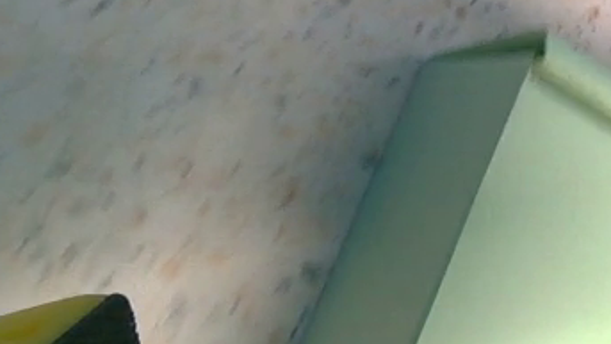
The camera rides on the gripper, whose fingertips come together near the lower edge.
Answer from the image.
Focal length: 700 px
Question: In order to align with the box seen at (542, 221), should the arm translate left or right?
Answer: Right.

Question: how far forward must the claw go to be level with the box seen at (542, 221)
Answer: Roughly 3.2 cm.

